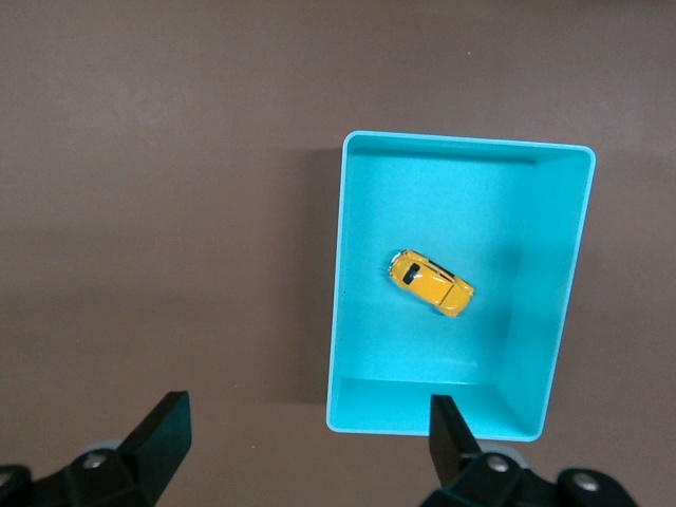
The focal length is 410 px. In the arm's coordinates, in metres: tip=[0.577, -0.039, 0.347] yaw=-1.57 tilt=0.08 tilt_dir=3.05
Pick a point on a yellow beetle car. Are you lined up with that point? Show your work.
Yellow beetle car: pixel (420, 277)
Going straight down, the gripper lands at: (330, 249)
Offset right in the image: about 0.105 m
Offset up in the image: about -0.027 m
Image right, in the arm's axes = (cos(yaw), sin(yaw)) = (cos(-1.57), sin(-1.57)) = (0.001, -1.000)
Image up, in the arm's axes = (-sin(yaw), cos(yaw)) = (1.000, 0.001)
Move = offset right * image right + offset up * image up = 0.105 * (0.001, -1.000) + (-0.027) * (1.000, 0.001) = (-0.027, -0.105) m
New position = tip + move = (0.577, -0.039) + (-0.027, -0.105) = (0.550, -0.144) m
Length of the move = sqrt((-0.027)^2 + (-0.105)^2) = 0.108 m
Lined up (within 0.02 m)? 0.108 >= 0.02, so no
